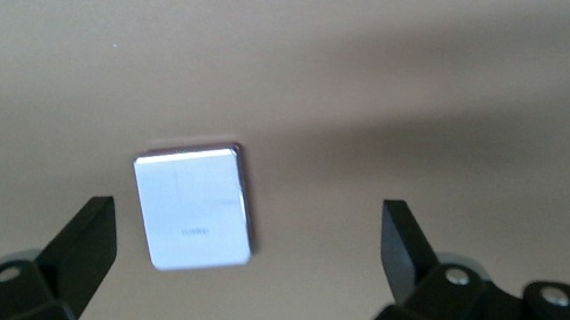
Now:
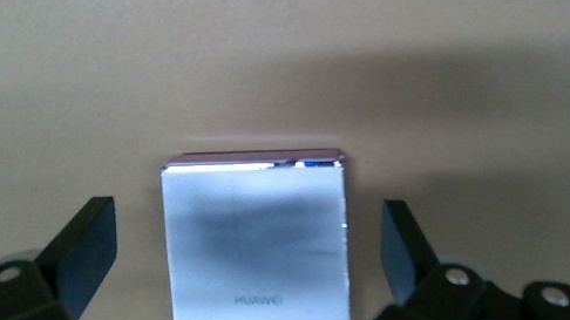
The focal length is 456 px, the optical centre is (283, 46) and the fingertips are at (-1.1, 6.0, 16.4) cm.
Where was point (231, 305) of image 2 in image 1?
[181, 239]
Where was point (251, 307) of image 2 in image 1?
[191, 237]
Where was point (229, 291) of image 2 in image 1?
[179, 231]
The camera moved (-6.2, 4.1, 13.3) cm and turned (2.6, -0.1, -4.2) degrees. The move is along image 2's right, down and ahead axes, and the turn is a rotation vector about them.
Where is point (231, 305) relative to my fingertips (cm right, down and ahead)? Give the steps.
In image 1: (181, 239)
Lens distortion: small
Corrected for the turn = (181, 239) rotated by (-2.6, 0.1, 4.2) degrees = (165, 256)
Parallax in x = 165 − 231 = -66 px
Pixels from centre = 165 − 283 = -118 px
Depth = (focal length × move right − pixels from centre × move ahead) / parallax = (456 × (-6.2) − (-118) × 13.3) / (-66) = (-2827.2 − (-1569.4)) / (-66) = -1257.8 / (-66) = 19.1 cm
Right of the camera ≈ -2.2 cm
Down from the camera ≈ 11.0 cm
From the fingertips = (right, down, depth) − fingertips = (-2.2, 11.0, 19.1) − (-1.1, 6.0, 16.4) = (-1.1, 5.0, 2.7) cm
Would the fingertips close on that exact spot? no
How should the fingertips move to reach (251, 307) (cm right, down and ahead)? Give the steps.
In image 1: (191, 237)
Lens distortion: small
Corrected for the turn = (191, 237) rotated by (-2.6, 0.1, 4.2) degrees = (175, 254)
Parallax in x = 175 − 251 = -76 px
Pixels from centre = 175 − 283 = -108 px
Depth = (focal length × move right − pixels from centre × move ahead) / parallax = (456 × (-6.2) − (-108) × 13.3) / (-76) = (-2827.2 − (-1436.4)) / (-76) = -1390.8 / (-76) = 18.3 cm
Right of the camera = (x − centre x) × depth / focal length = (251 − 283) × 18.3 / 456 = -1.3 cm
Down from the camera = (y − centre y) × depth / focal length = (307 − 46) × 18.3 / 456 = 10.5 cm
From the fingertips = (right, down, depth) − fingertips = (-1.3, 10.5, 18.3) − (-1.1, 6.0, 16.4) = (-0.2, 4.5, 1.9) cm
Would the fingertips close on that exact spot? no
